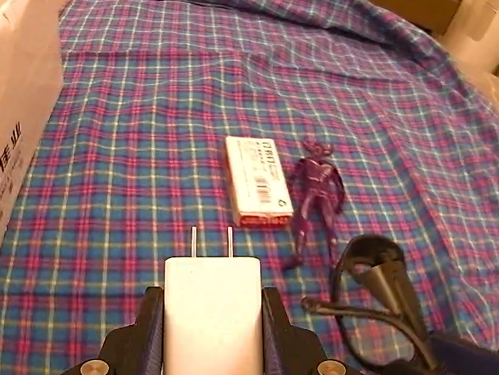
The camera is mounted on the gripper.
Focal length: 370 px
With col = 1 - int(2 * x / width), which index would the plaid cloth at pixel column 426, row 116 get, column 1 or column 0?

Column 0

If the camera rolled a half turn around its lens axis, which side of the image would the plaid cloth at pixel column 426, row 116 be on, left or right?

Left

